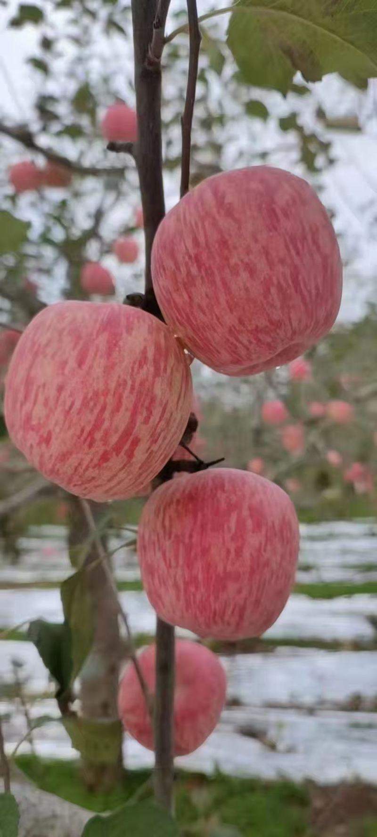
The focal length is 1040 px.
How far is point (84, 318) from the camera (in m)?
0.363
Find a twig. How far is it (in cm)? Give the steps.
Location: (118, 603)
Opposite edges: (83, 500), (151, 712)
Size in pixels = √((151 - 83)² + (712 - 500)²) = 223 px
Real size ≈ 11.1 cm
Distance from the camera = focal length · real size / size in pixels = 1040 · 11.1 / 223 = 51.8 cm
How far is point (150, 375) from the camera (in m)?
0.357
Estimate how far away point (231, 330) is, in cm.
36.0
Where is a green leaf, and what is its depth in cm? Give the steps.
Location: (78, 618)
Opposite edges: (76, 676), (77, 571)
Size in pixels = √((77 - 76)² + (676 - 571)²) = 105 px
Real size ≈ 5.0 cm
Distance from the camera = focal length · real size / size in pixels = 1040 · 5.0 / 105 = 49.5 cm
